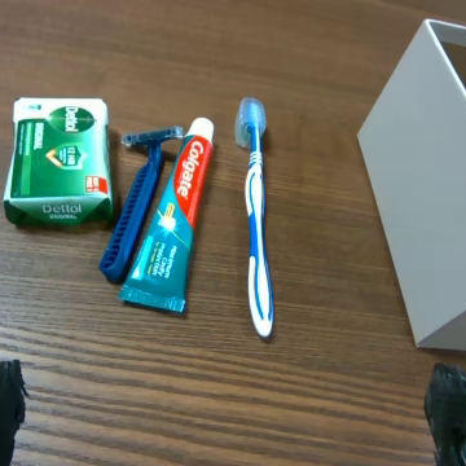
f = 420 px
With x growing to the right, is centre_x minus the toothpaste tube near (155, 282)'s x greater than zero?
=> Yes.
Which way, right or left, is the correct direction to pan the camera to centre the toothpaste tube?
=> Left.
